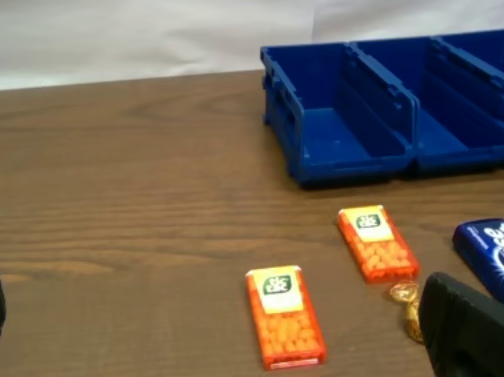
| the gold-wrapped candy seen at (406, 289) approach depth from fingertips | 0.151 m |
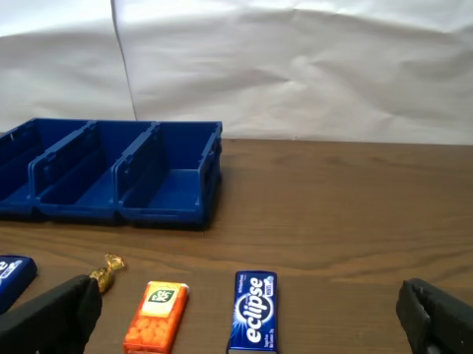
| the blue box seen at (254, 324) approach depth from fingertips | 0.094 m |
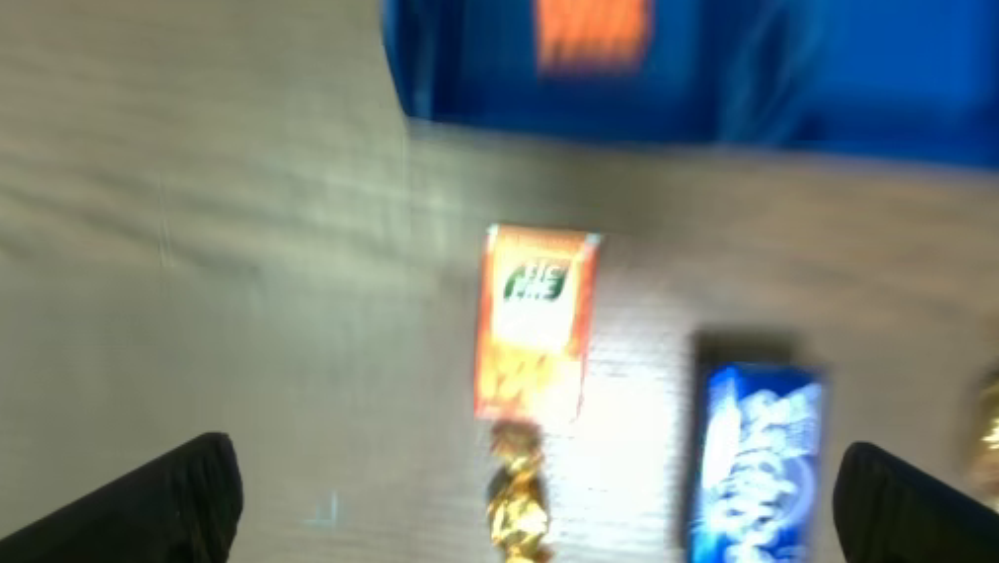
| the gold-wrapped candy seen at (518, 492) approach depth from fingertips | 0.101 m |
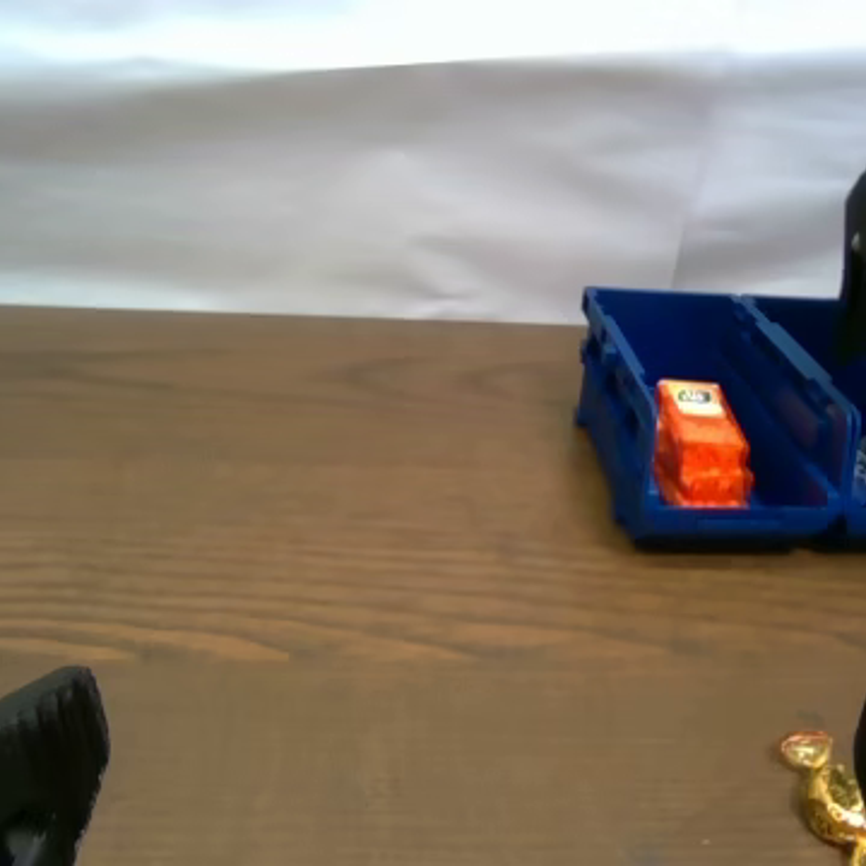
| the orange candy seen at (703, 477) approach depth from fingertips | 0.290 m |
